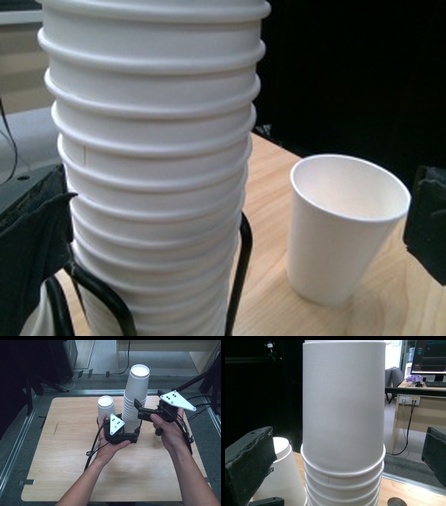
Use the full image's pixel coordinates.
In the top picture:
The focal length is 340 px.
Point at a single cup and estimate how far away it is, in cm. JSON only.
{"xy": [343, 230], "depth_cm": 23.5}
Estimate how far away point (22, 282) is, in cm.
6.9
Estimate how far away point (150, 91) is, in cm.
10.7
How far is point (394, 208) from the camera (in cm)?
25.6
